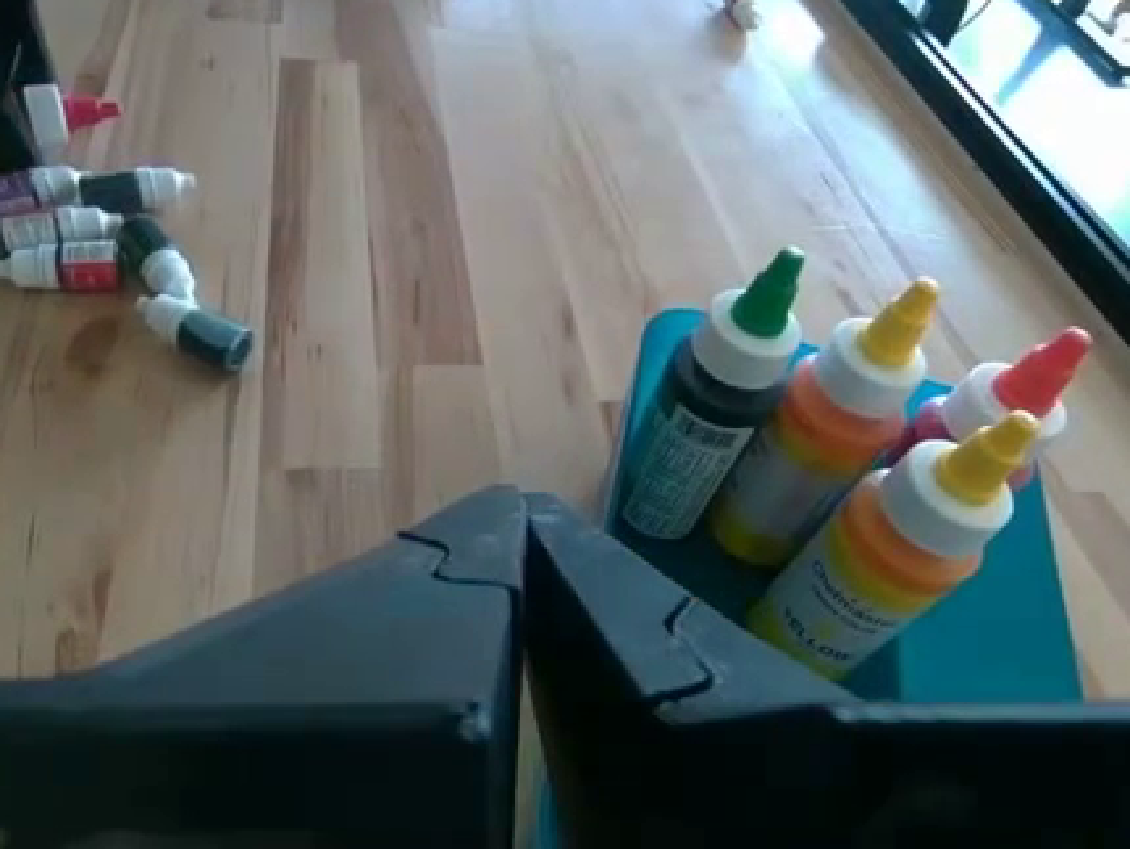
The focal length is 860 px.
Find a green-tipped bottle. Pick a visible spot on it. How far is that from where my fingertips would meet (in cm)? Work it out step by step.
Where the fingertips would meet: pixel (530, 524), depth ≈ 10.9 cm
Green-tipped bottle: pixel (726, 377), depth ≈ 24.4 cm
Ahead = object depth − fingertip depth = 24.4 − 10.9 = 13.5 cm
Right of the fingertips ≈ 6.9 cm
Down from the fingertips ≈ -1.9 cm
Distance = √(ahead² + right² + down²) = √(13.5² + 6.9² + (-1.9)²) = 15.3 cm
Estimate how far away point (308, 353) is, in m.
0.35
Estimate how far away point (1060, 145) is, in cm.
233.4
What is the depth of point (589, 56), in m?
0.54
